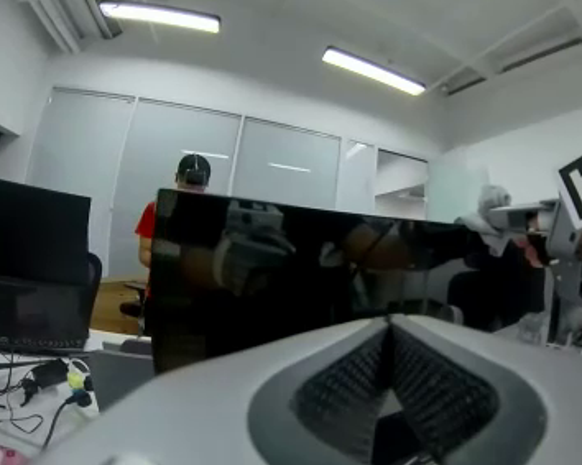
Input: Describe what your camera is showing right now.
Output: My gripper is in the foreground facing a glossy black screen in a white-walled office, with a person in a red shirt and dark cap behind it, more dark equipment and cables on the left, and frosted panels along the back wall.
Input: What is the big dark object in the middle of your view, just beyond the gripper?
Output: It is a black monitor with a glossy, reflective screen.
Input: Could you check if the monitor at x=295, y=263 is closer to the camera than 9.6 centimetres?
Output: no
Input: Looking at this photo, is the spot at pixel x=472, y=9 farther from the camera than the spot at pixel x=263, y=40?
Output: no
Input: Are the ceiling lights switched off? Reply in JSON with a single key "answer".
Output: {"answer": "no"}
